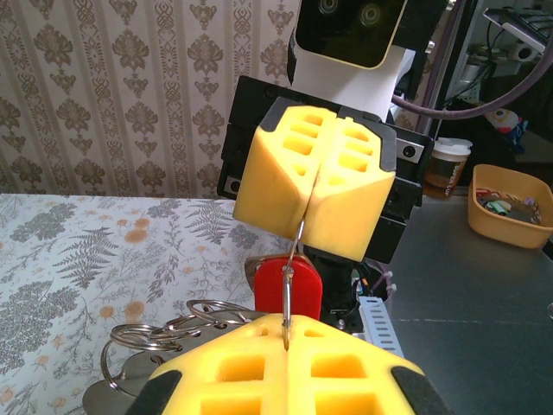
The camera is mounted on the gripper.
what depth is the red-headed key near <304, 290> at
13.0 cm
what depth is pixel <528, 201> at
80.5 cm
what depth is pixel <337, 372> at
7.4 cm
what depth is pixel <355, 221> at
10.6 cm
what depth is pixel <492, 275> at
61.6 cm
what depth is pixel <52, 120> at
70.9 cm
